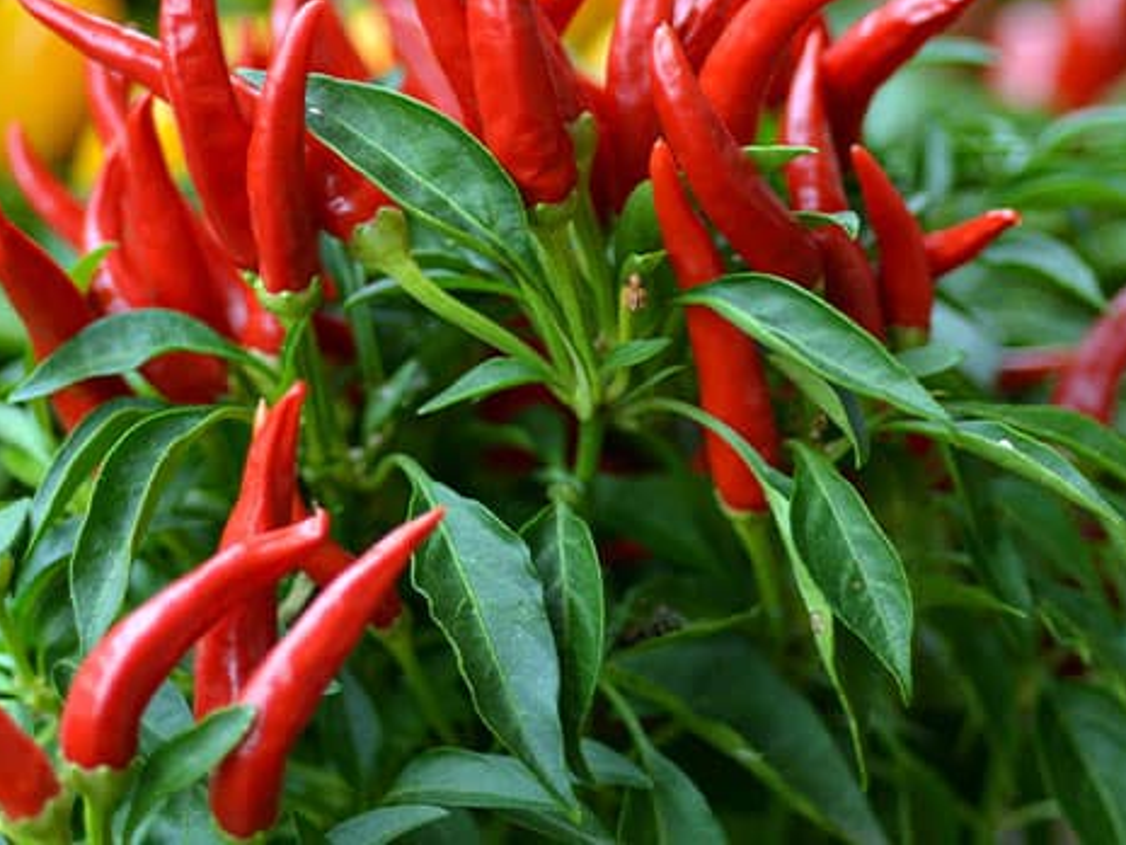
From one end to the other, the green leaf at (495, 625) is roughly 47 millimeters.
The yellow fruit at (18, 59) and the red chili pepper at (204, 76) differ in depth, and the closer of them is the red chili pepper.
A straight line from the red chili pepper at (204, 76) to the yellow fruit at (18, 59) would be 198 millimeters long.
The estimated depth of the green leaf at (495, 625) from the camera is 343 millimeters.
